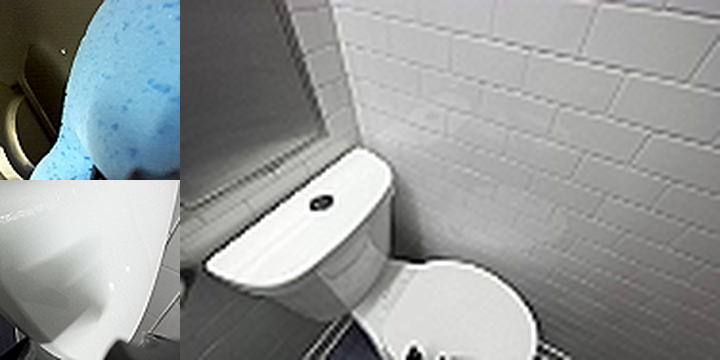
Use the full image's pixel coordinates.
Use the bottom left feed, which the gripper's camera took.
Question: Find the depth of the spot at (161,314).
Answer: 48.9 centimeters

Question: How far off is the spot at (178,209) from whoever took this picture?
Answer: 37.5 centimeters

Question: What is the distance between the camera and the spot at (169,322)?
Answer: 48.9 centimeters

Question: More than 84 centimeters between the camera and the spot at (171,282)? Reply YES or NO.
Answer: NO

